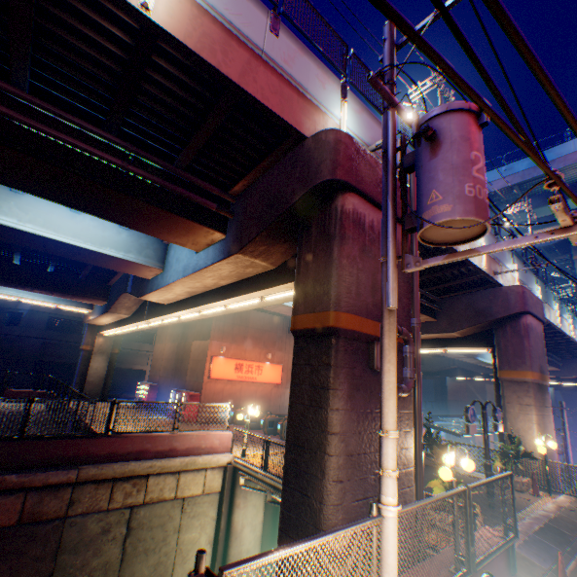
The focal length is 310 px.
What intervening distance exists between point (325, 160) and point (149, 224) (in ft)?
18.6

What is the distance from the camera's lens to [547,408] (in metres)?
15.7

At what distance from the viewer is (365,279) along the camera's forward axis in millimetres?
6943

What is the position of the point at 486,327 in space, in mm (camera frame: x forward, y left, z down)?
(17185, -10846, 2150)

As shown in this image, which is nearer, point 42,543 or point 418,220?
point 418,220

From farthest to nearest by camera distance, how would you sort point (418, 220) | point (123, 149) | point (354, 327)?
point (123, 149), point (354, 327), point (418, 220)

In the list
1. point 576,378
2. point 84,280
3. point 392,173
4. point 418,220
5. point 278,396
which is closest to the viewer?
point 418,220

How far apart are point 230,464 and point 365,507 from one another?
9269mm

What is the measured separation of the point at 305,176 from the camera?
23.7 feet

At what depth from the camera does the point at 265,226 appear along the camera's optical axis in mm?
8026

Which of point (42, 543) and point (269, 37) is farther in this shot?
point (42, 543)

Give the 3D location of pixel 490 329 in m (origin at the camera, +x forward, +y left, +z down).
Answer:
(17.31, -11.14, 2.27)

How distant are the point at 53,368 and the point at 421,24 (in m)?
48.0

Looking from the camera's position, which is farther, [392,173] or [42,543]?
[42,543]

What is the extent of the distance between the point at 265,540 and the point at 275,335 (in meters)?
15.1

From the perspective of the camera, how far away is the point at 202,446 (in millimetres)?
13246

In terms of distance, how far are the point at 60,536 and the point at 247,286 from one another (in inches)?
391

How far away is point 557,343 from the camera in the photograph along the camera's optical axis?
29976 millimetres

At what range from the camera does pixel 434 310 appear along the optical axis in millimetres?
18412

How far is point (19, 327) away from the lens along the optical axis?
34812 millimetres

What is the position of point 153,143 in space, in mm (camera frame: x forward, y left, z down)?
(8240, 3575, -3817)

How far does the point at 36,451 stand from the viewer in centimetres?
971

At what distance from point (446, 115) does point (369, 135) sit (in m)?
6.04
